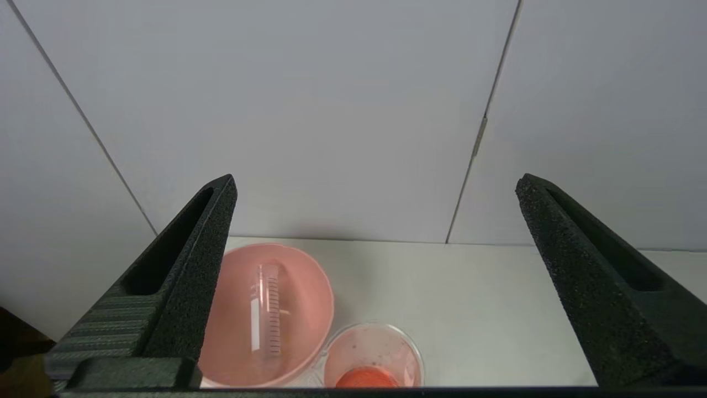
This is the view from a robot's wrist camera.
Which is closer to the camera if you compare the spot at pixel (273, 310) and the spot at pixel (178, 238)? The spot at pixel (178, 238)
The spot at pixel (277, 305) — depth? 38.7 cm
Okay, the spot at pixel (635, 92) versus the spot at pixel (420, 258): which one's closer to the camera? The spot at pixel (635, 92)
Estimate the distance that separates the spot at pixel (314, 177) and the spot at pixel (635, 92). 31.9 cm
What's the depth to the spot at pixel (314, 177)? 40.7 cm
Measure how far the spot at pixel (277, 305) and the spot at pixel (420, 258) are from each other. 19.4 cm
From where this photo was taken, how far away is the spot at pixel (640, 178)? 38.7 cm
